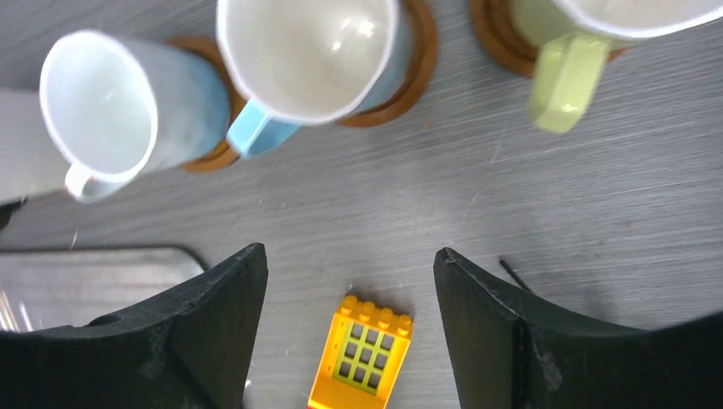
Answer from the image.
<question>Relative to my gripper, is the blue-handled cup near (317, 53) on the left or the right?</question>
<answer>left</answer>
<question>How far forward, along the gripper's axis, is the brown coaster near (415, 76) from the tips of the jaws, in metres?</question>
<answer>0.150 m</answer>
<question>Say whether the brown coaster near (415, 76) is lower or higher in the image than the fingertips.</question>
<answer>higher</answer>
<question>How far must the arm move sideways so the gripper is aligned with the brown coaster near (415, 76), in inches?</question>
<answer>1.7 in right</answer>
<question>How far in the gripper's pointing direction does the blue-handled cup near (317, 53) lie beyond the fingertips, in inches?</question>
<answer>5.6 in</answer>
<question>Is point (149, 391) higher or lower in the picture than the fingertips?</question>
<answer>lower</answer>
